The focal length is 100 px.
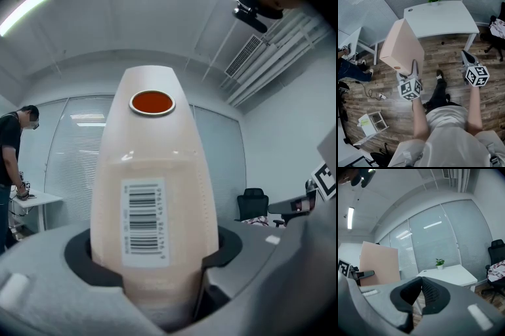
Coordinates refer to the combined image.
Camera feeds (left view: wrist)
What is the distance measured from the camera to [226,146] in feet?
5.352

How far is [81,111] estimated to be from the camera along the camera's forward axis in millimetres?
1066

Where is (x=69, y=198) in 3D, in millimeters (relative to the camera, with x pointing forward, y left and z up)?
(884, 1261, -417)

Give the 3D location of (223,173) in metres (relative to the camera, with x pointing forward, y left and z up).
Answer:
(1.523, -0.899, -0.091)

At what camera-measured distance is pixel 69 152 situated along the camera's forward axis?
3.133ft

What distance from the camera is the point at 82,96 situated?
42.27 inches

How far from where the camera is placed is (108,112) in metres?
1.182

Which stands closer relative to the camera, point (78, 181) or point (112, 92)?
point (78, 181)

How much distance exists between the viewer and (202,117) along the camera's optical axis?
158.8 cm

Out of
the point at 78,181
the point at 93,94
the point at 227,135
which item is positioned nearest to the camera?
the point at 78,181

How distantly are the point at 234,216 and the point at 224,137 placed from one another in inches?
55.78

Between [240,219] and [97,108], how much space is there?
9.048 ft

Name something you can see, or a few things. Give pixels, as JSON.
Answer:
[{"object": "round orange sticker", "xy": [151, 102]}]

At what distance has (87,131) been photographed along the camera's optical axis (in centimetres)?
106.3

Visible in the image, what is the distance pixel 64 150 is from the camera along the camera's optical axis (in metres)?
0.932

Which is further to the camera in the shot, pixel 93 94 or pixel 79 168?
pixel 93 94

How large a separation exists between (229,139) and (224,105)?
849 millimetres

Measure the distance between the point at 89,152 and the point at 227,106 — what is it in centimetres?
273.3
